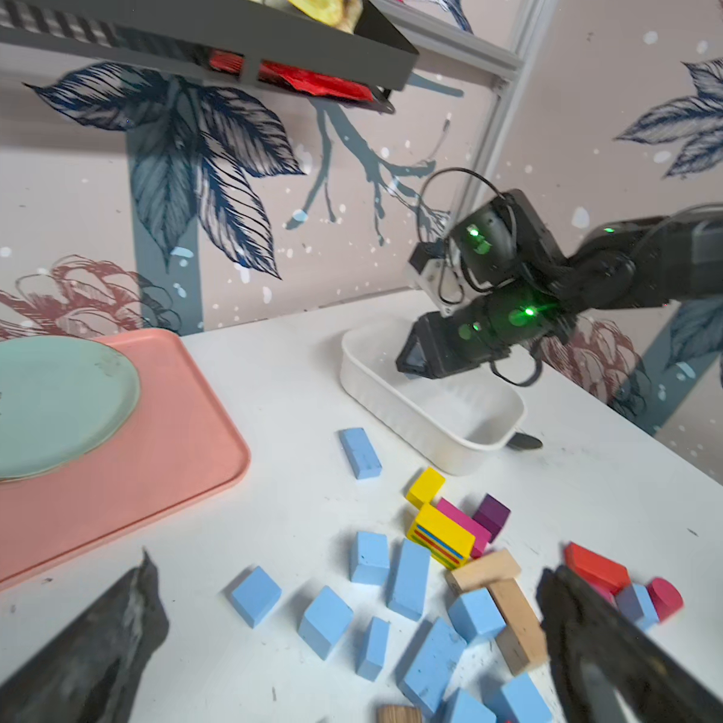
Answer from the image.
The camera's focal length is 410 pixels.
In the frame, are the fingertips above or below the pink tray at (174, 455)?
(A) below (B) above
(A) below
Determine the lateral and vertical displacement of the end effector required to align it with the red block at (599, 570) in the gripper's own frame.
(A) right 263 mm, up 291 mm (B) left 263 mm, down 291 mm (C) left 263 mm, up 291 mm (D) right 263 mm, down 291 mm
(D) right 263 mm, down 291 mm
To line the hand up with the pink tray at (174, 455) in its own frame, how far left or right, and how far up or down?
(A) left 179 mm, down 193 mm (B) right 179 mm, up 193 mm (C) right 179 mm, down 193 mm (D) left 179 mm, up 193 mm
(A) left 179 mm, down 193 mm
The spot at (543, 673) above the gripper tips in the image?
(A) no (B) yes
(A) no
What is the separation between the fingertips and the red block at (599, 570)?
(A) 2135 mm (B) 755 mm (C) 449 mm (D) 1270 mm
(C) 449 mm
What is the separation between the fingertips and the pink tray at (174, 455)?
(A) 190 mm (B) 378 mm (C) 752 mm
(B) 378 mm
